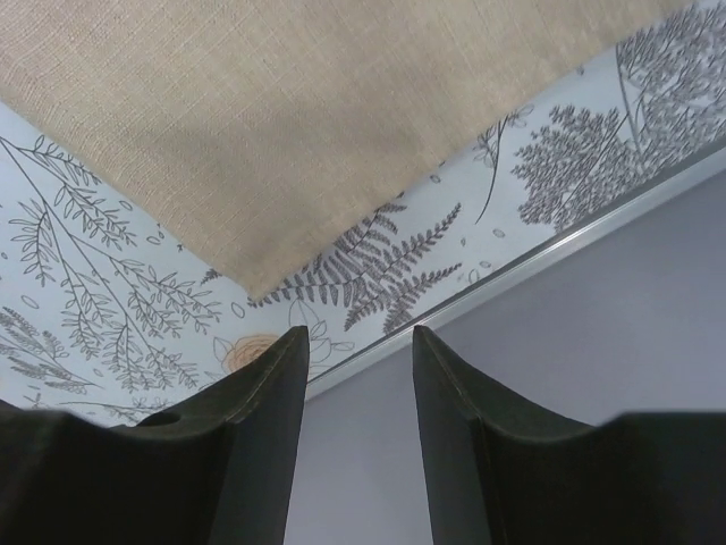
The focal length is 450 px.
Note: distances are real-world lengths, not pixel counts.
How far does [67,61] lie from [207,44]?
4.5 cm

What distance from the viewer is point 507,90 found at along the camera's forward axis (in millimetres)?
151

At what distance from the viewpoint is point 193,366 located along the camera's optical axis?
0.220 meters

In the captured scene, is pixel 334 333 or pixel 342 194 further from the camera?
pixel 334 333

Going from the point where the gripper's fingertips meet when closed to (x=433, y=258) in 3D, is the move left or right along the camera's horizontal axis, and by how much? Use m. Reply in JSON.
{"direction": "right", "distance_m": 0.031}

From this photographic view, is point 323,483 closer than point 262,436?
No

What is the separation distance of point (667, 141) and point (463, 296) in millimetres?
100

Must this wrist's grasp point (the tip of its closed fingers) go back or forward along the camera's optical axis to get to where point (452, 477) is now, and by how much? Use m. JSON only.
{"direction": "back", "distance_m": 0.066}

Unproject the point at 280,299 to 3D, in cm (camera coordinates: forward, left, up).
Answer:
(19.8, 3.7, -1.0)

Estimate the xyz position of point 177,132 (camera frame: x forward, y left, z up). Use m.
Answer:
(0.154, 0.065, 0.050)

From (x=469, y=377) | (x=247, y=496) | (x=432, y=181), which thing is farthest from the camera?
(x=432, y=181)

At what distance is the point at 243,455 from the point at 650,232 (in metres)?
0.207

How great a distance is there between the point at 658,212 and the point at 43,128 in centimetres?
24.8

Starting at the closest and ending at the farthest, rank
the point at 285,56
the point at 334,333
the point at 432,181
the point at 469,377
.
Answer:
the point at 469,377 → the point at 285,56 → the point at 432,181 → the point at 334,333

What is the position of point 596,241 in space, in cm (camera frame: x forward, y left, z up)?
(20.7, -10.9, 1.7)

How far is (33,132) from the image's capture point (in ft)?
0.499

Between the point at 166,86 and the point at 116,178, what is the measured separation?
0.134 ft

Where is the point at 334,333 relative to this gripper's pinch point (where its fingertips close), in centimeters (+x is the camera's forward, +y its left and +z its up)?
(6.2, 1.2, -0.7)

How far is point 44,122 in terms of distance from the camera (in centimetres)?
15.0

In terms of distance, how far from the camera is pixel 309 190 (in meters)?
0.169

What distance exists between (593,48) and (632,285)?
0.117 metres

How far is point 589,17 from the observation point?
5.48 inches

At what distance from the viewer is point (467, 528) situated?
0.072 metres

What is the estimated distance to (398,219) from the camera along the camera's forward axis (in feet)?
0.584

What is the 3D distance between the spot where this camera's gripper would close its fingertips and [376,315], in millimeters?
57

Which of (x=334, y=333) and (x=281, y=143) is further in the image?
(x=334, y=333)

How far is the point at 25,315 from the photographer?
19.7 centimetres
